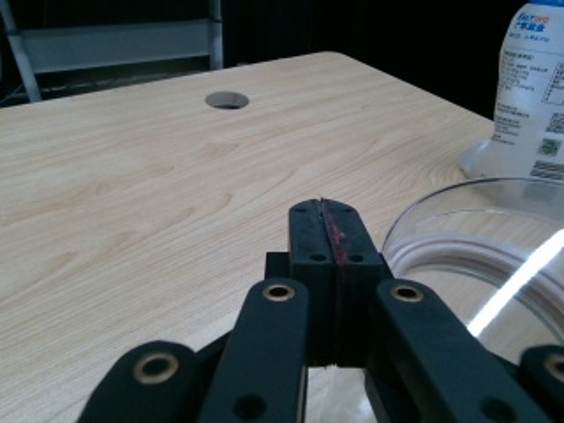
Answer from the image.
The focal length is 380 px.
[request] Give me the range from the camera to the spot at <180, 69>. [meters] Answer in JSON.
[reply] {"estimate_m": 1.628}
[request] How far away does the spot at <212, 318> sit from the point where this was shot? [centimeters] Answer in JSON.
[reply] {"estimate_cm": 21.9}
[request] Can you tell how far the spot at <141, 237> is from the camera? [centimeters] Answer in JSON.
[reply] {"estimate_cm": 25.9}
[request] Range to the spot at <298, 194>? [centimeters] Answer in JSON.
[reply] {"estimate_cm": 33.6}
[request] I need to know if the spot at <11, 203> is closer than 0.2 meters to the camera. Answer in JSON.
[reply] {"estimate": false}
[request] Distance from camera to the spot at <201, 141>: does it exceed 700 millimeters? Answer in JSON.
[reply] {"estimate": false}
